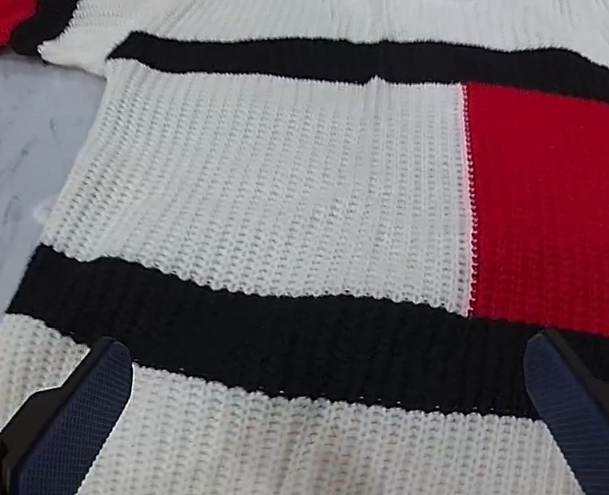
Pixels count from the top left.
depth to the surface at (x=199, y=448) (centimetres) = 17.4
camera range gap the surface at (x=99, y=140) over the surface at (x=483, y=465) (centimetres) = 9.5
the surface at (x=265, y=281) depth (from camera) (centimetres) = 21.2
straight-line distance the surface at (x=483, y=465) to the surface at (x=121, y=38) (centimetres) = 35.2
the surface at (x=121, y=38) vs the surface at (x=16, y=297) closest = surface at (x=16, y=297)
the surface at (x=207, y=42) z-depth (centimetres) = 30.8
3D distance between the surface at (x=207, y=42) and the surface at (x=16, y=297) (centimetres) = 20.9
